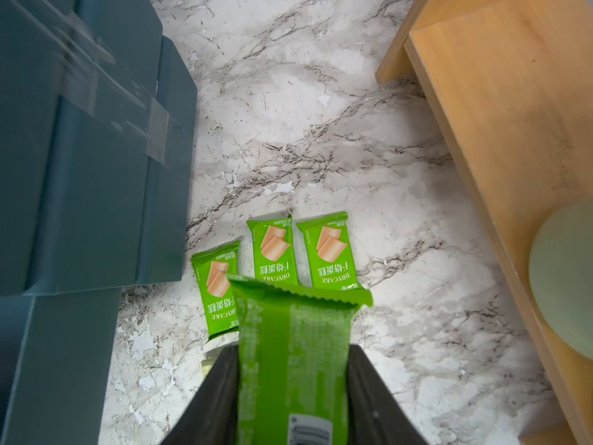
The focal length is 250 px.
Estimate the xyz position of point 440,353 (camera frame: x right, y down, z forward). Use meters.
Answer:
(0.136, 0.116, 0.243)

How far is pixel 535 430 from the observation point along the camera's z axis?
23.4 centimetres

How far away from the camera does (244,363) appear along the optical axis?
0.081 meters

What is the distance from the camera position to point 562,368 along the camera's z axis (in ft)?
0.565

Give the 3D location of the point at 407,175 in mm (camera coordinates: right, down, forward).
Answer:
(118, -47, 273)

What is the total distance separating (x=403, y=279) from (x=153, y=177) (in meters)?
0.244

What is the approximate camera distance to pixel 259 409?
0.253 ft

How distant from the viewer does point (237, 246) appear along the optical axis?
249 millimetres

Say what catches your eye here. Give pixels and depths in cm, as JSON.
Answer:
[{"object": "green packet", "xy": [293, 323], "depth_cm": 8.3}, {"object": "marble table", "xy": [312, 115], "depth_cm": 28.3}]

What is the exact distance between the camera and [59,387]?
0.121 meters

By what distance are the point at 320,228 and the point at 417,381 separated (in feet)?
0.525

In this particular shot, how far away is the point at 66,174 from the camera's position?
11.4 centimetres

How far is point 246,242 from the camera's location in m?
0.260

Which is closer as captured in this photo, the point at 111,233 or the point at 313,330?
the point at 313,330

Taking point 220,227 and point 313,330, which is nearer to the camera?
point 313,330

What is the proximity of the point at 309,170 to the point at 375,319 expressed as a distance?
15.8cm

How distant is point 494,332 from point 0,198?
14.00 inches
